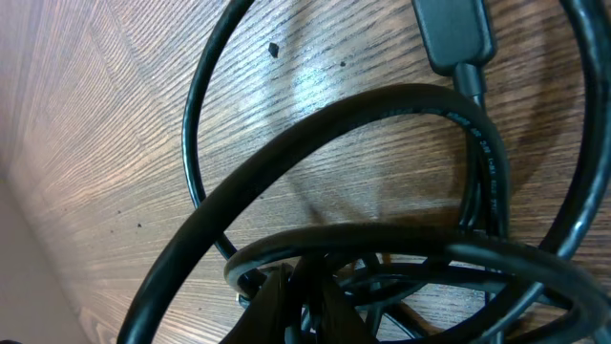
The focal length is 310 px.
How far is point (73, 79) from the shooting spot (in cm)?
23.8

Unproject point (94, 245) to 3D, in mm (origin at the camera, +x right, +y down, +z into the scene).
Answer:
(-246, 87, 362)

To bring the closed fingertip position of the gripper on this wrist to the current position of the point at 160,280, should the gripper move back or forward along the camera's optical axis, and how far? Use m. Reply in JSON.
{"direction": "back", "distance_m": 0.042}

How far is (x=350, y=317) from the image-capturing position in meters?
0.064

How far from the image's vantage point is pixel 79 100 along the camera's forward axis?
24.4 centimetres

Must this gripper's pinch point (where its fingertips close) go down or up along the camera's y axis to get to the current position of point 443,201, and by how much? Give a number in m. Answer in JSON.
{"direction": "up", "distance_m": 0.025}

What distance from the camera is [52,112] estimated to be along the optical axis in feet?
0.957

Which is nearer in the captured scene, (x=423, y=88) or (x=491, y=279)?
(x=423, y=88)

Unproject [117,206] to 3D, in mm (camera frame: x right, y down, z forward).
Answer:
(-163, 31, 271)

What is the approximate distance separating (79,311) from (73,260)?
0.215 m

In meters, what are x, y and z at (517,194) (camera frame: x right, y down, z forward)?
(0.059, 0.006, 0.084)

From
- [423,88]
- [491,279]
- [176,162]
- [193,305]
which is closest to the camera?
[423,88]

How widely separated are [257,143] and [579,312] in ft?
0.384

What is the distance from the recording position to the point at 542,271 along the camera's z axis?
6.2cm

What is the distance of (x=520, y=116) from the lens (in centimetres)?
7.8

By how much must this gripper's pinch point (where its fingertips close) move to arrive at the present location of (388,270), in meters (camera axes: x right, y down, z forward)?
(0.028, -0.003, 0.005)

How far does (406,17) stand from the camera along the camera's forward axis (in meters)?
0.086

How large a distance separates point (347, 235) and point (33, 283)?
2.593 feet

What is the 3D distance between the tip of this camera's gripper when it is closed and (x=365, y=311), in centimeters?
4.0

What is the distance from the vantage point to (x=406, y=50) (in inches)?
3.49

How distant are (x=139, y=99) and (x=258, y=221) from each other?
107mm

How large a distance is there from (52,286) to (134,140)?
0.629 meters

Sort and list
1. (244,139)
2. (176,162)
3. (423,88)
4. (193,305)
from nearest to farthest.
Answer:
(423,88) → (244,139) → (176,162) → (193,305)

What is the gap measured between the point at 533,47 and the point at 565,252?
4.8 centimetres

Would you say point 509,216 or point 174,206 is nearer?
point 509,216

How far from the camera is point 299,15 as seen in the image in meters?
0.105
